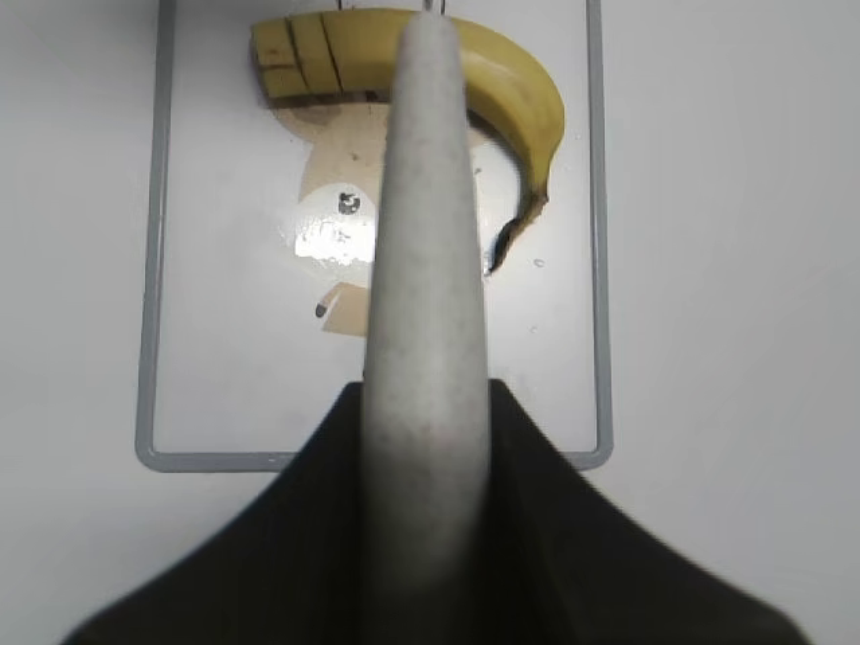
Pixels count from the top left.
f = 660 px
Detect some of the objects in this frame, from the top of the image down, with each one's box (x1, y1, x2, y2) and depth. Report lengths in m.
1. white cutting board: [153, 0, 597, 452]; 0.319 m
2. yellow banana: [251, 9, 564, 271]; 0.308 m

